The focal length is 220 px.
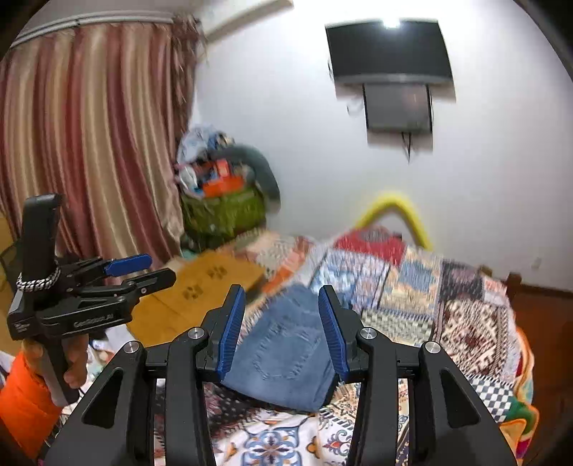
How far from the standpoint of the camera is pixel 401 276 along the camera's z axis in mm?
581

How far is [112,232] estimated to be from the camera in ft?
4.044

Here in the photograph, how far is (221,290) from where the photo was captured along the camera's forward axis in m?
0.750

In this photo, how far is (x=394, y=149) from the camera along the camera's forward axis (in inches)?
45.26

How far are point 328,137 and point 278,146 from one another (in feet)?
1.337

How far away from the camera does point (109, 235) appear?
1.208 m

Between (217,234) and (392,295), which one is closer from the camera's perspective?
(392,295)

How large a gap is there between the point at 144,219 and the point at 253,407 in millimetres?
1553

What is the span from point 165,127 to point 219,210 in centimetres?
94.9

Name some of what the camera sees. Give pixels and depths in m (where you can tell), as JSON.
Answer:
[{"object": "jeans", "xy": [287, 355], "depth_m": 0.379}, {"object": "striped curtain", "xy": [93, 143]}]

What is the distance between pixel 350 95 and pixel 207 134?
4.054ft

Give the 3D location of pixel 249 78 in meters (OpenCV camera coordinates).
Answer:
(-0.246, -1.270, 1.422)

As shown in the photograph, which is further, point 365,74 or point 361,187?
point 361,187

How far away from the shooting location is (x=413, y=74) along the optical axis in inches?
31.53

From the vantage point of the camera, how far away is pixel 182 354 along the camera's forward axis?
0.219 ft

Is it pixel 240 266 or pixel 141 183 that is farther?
pixel 141 183

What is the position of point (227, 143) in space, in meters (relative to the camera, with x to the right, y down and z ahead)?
(-0.405, -0.727, 1.563)

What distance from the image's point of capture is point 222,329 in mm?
84
